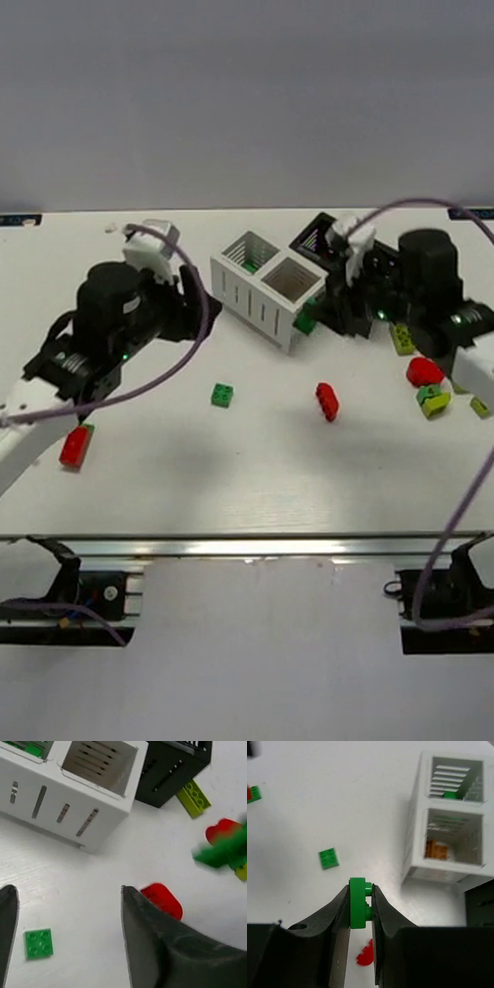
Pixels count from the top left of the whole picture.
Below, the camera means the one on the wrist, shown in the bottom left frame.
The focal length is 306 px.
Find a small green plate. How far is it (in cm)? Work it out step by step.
Pixel: (39, 944)
Opposite edges: (37, 930), (40, 959)
Apparent size = √((40 − 37)² + (959 − 930)²) = 29 px
Real size ≈ 3.4 cm
Distance from the camera = focal length × real size / apparent size = 306 × 3.4 / 29 = 35.9 cm
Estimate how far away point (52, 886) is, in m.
0.412
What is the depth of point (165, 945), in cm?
7.6
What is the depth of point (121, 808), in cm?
32.5
